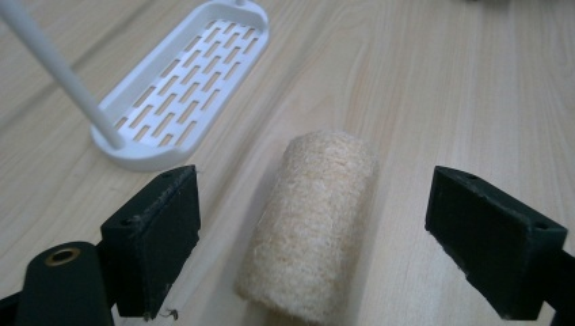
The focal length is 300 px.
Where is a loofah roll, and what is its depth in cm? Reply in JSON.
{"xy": [299, 265], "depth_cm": 10.9}
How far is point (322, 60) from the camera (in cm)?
23.5
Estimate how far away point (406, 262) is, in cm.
15.5
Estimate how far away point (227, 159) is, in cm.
18.6
